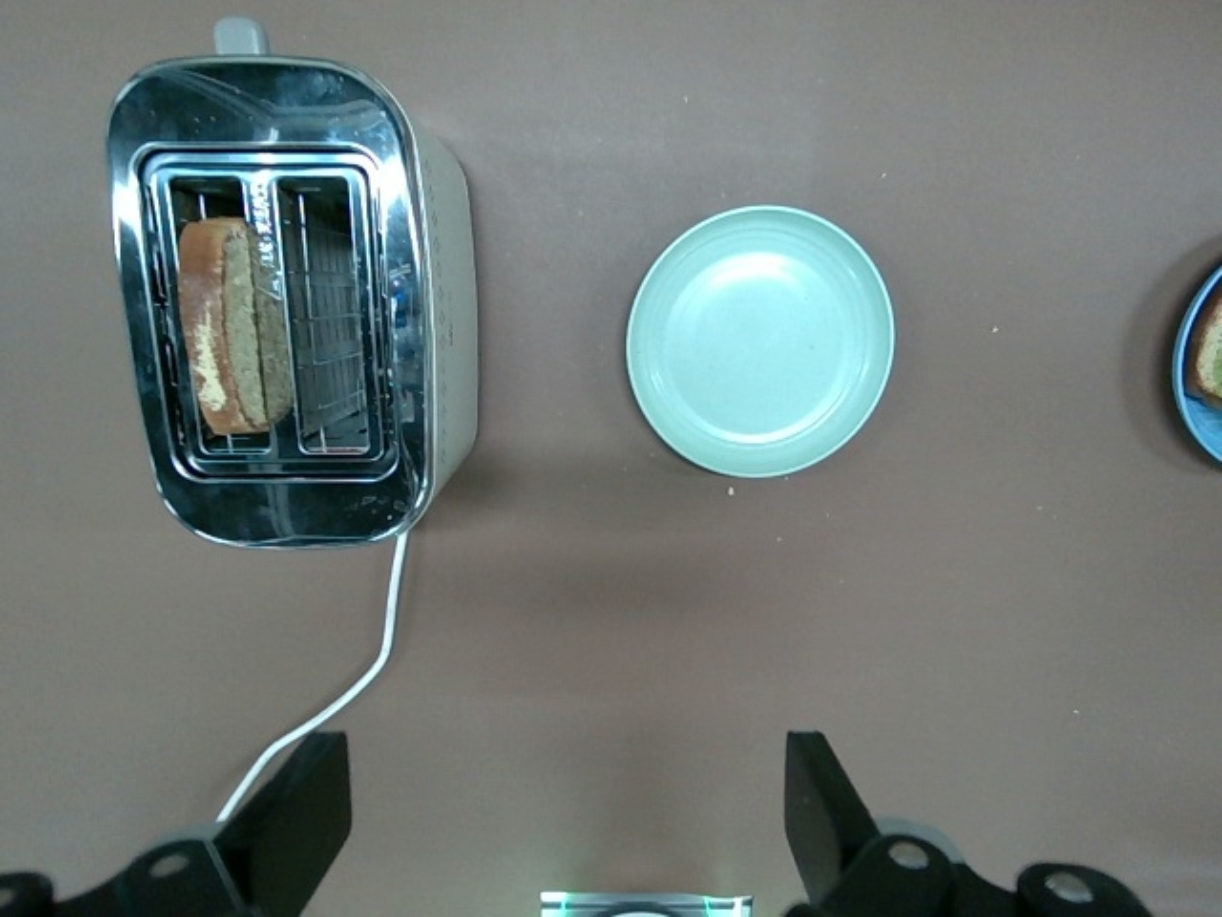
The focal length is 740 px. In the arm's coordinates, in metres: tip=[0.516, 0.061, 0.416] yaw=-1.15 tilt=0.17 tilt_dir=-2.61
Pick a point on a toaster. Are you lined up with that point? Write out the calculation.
Toaster: at (443, 249)
Going straight down, the gripper lands at: (593, 407)
Error right in the image ≈ -0.081 m
Error up in the image ≈ 0.116 m
Image right, in the arm's axes = (cos(yaw), sin(yaw)) = (cos(-1.15), sin(-1.15)) = (0.408, -0.913)
Image up, in the arm's axes = (-sin(yaw), cos(yaw)) = (0.913, 0.408)
Move = error right × image right + error up × image up = -0.081 × (0.408, -0.913) + 0.116 × (0.913, 0.408) = (0.073, 0.121) m
Target = tip + move = (0.516, 0.061) + (0.073, 0.121) = (0.589, 0.182) m
Distance to move = √(0.073² + 0.121²) = 0.141 m
Lined up (within 0.02 m)? 0.141 ≥ 0.02, so no
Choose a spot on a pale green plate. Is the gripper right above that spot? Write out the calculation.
Pale green plate: at (762, 342)
Going straight down, the gripper lands at: (593, 407)
Error right in the image ≈ 0.130 m
Error up in the image ≈ 0.048 m
Image right, in the arm's axes = (cos(yaw), sin(yaw)) = (cos(-1.15), sin(-1.15)) = (0.408, -0.913)
Image up, in the arm's axes = (-sin(yaw), cos(yaw)) = (0.913, 0.408)
Move = error right × image right + error up × image up = 0.130 × (0.408, -0.913) + 0.048 × (0.913, 0.408) = (0.097, -0.099) m
Target = tip + move = (0.516, 0.061) + (0.097, -0.099) = (0.613, -0.038) m
Distance to move = √(0.097² + (-0.099)²) = 0.139 m
Lined up (within 0.02 m)? 0.139 ≥ 0.02, so no
